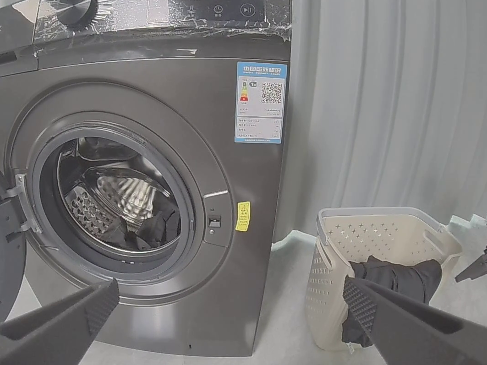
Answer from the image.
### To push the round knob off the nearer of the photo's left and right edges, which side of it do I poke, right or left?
right

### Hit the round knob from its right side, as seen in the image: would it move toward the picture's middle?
no

